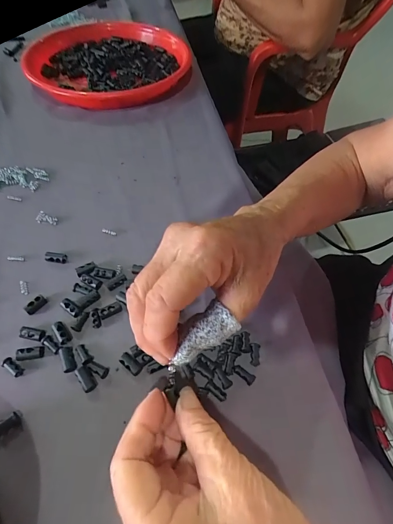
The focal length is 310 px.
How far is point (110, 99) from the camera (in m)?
0.47
